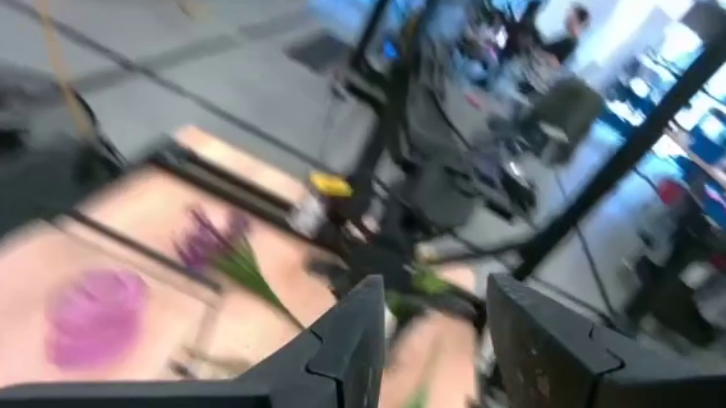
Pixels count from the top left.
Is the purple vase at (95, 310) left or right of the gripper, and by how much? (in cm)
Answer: Left by 25.2 cm.
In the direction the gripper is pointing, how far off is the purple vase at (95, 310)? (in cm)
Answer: 18.5 cm.
